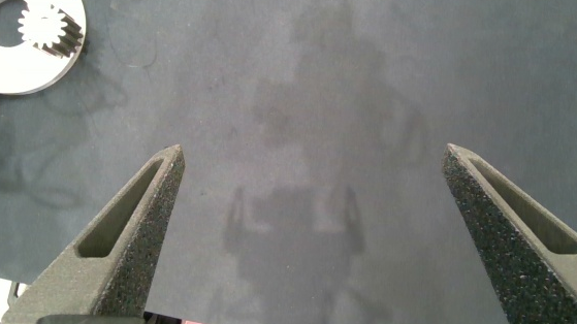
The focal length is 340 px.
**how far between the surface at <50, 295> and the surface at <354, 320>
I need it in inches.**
My estimate is 12.0 in.

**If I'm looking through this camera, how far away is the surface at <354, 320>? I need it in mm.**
That's 319 mm.

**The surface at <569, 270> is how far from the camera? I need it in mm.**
That's 73 mm.

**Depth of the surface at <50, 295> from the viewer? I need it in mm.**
Roughly 65 mm.

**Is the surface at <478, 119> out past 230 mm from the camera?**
yes

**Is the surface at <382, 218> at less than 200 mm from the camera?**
no

